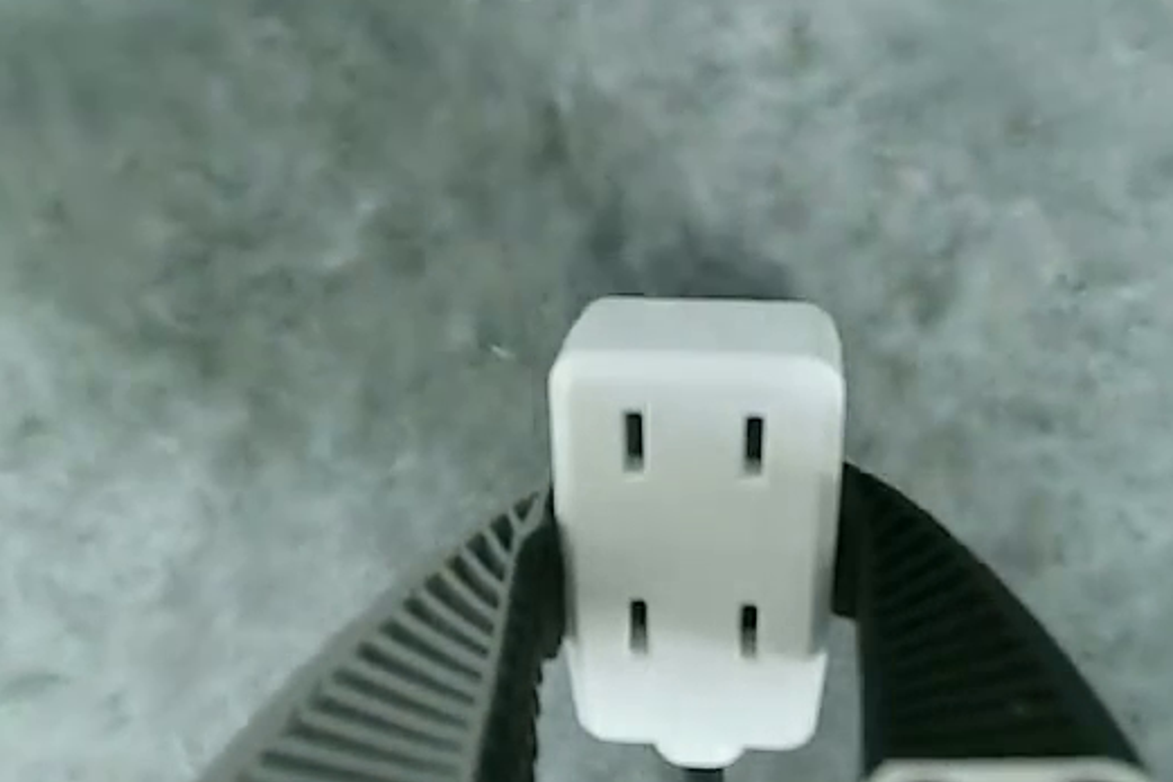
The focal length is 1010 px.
For my lab report, what is the width of the outlet socket?
Answer: 1.2 inches
What is the longest measurement of the outlet socket?
Answer: 2.2 inches
